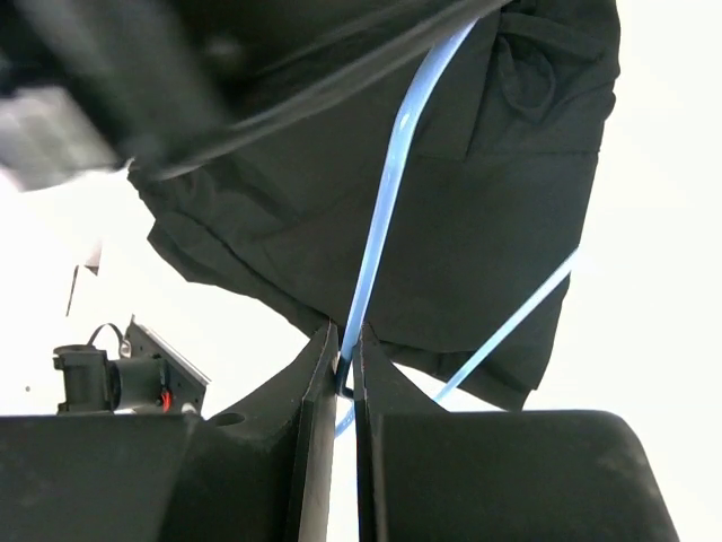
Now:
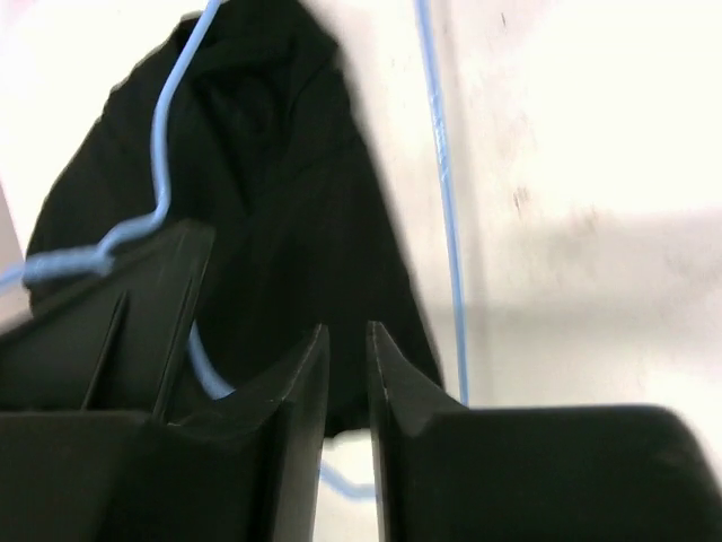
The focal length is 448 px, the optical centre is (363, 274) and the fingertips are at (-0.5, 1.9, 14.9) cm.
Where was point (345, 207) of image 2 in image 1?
[558, 202]
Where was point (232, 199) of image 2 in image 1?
[459, 142]
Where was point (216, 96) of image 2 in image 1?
[507, 57]
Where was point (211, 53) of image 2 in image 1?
[526, 21]
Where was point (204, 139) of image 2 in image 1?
[472, 84]
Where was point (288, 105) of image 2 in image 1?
[564, 98]
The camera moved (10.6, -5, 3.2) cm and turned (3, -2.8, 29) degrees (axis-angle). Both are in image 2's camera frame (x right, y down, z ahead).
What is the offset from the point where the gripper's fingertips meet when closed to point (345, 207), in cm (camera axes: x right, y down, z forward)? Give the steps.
Match in image 1: (558, 202)
Lens distortion: small
Without the rotation = (558, 202) rotated by (-3, 2.8, -29) degrees = (526, 132)
Parallax in x = 526 - 345 = 181 px
Pixels from centre = 526 - 363 = 163 px
Depth = (focal length · move right - pixels from centre · move ahead) / parallax = (448 · 10.6 - 163 · 3.2) / 181 = (4748.8 - 521.6) / 181 = 4227.2 / 181 = 23.4 cm
Right of the camera = (x - centre x) · depth / focal length = (345 - 363) · 23.4 / 448 = -0.9 cm
Down from the camera = (y - centre y) · depth / focal length = (207 - 274) · 23.4 / 448 = -3.5 cm
From the fingertips = (right, down, depth) - fingertips = (-0.9, -3.5, 23.4) - (-0.5, 1.9, 14.9) = (-0.4, -5.4, 8.5) cm
Between the fingers? no
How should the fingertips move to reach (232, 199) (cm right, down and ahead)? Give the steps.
Match in image 1: (459, 142)
Lens distortion: small
Without the rotation = (459, 142) rotated by (-3, 2.8, -29) degrees = (409, 130)
Parallax in x = 409 - 232 = 177 px
Pixels from centre = 409 - 363 = 46 px
Depth = (focal length · move right - pixels from centre · move ahead) / parallax = (448 · 10.6 - 46 · 3.2) / 177 = (4748.8 - 147.2) / 177 = 4601.6 / 177 = 26.0 cm
Right of the camera = (x - centre x) · depth / focal length = (232 - 363) · 26.0 / 448 = -7.6 cm
Down from the camera = (y - centre y) · depth / focal length = (199 - 274) · 26.0 / 448 = -4.4 cm
From the fingertips = (right, down, depth) - fingertips = (-7.6, -4.4, 26.0) - (-0.5, 1.9, 14.9) = (-7.1, -6.3, 11.1) cm
Between the fingers? no
